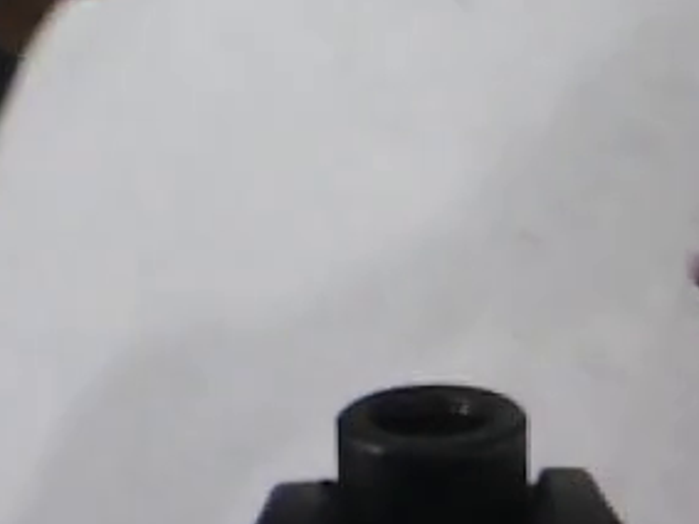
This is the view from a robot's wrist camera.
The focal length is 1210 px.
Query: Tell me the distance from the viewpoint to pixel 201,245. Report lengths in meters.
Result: 0.406m
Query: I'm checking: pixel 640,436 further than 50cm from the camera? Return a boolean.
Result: False
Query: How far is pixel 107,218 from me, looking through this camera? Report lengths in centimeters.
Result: 44.1cm
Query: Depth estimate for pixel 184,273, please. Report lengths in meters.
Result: 0.408m
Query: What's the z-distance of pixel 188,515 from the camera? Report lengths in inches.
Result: 14.8in
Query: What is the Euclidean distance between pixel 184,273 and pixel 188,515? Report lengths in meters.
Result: 0.080m
